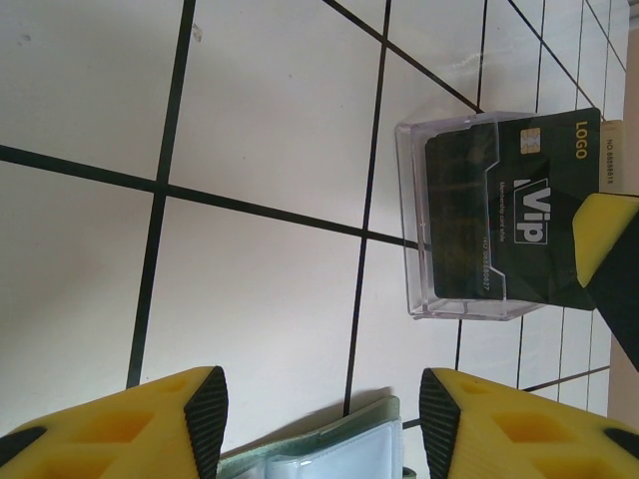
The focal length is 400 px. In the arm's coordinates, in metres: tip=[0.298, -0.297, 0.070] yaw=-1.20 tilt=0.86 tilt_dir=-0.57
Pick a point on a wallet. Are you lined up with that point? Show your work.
Wallet: pixel (311, 464)
Where the gripper would land if it went straight down: (202, 339)
Error right in the image ≈ 0.040 m
Error up in the image ≈ -0.054 m
Image right, in the arm's axes = (cos(yaw), sin(yaw)) = (cos(-1.20), sin(-1.20)) = (0.362, -0.932)
Image up, in the arm's axes = (-sin(yaw), cos(yaw)) = (0.932, 0.362)
Move = error right × image right + error up × image up = 0.040 × (0.362, -0.932) + (-0.054) × (0.932, 0.362) = (-0.036, -0.057) m
Target = tip + move = (0.298, -0.297) + (-0.036, -0.057) = (0.262, -0.354) m
Distance to move = √((-0.036)² + (-0.057)²) = 0.067 m
Lined up (within 0.02 m)? 0.067 ≥ 0.02, so no
